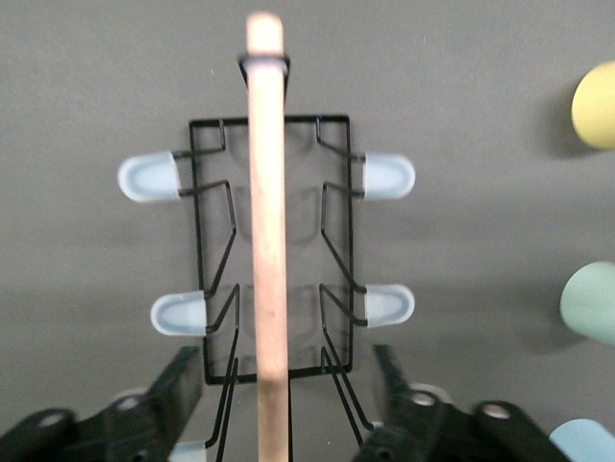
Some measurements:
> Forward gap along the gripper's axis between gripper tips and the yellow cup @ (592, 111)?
0.169 meters.
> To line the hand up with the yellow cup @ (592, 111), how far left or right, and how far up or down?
Right by 0.253 meters, then up by 0.155 meters.
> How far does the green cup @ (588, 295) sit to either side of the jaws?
Right by 0.262 meters.
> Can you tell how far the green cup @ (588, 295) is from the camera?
0.334 meters.
